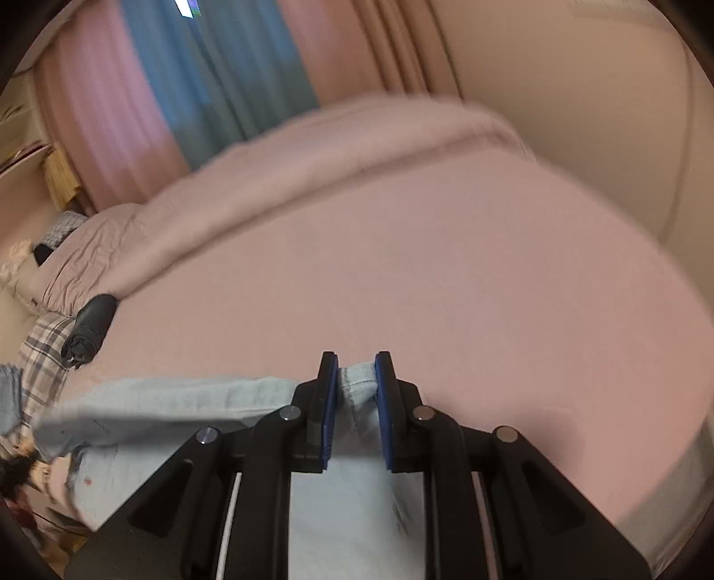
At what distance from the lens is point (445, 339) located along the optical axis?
10.06 inches

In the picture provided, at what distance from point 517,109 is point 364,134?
62.1cm

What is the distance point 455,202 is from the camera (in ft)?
1.355

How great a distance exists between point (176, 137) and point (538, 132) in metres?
1.600

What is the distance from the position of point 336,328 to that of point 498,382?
0.597 feet

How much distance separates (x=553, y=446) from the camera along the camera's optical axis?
0.150 metres

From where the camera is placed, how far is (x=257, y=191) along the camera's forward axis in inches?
21.50

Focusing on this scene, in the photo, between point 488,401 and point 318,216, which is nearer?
point 488,401

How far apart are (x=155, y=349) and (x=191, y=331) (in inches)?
4.08

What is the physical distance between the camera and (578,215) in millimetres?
306

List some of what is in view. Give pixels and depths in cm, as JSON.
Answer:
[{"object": "rolled pink duvet", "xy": [313, 152], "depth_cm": 58.9}]

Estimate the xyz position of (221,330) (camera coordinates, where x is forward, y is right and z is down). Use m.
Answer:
(0.373, -0.208, 0.057)

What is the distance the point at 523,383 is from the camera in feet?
0.647

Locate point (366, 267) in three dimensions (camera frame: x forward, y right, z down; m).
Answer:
(0.367, 0.009, -0.033)

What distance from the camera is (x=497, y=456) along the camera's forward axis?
6.0 centimetres

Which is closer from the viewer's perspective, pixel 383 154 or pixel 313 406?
pixel 313 406

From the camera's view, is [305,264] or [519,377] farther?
[305,264]

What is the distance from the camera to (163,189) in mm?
1118
